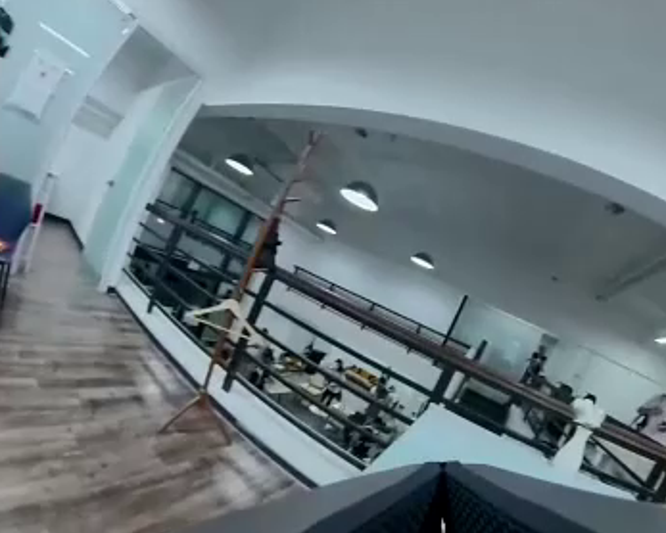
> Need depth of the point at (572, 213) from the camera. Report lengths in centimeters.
325.1 cm.
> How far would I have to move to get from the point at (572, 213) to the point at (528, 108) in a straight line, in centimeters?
303.9 cm.
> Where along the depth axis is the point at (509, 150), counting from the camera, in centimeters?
137.2 cm.
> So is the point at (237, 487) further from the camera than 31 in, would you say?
Yes.
